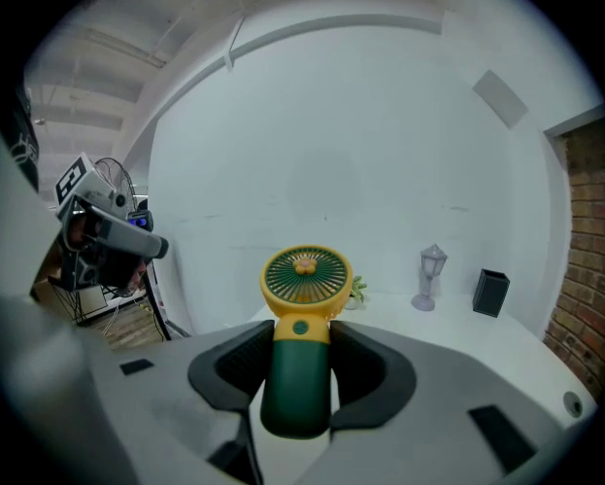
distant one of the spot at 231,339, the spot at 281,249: spot at 281,249
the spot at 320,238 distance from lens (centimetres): 50.7
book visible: No.
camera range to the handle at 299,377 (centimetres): 7.0
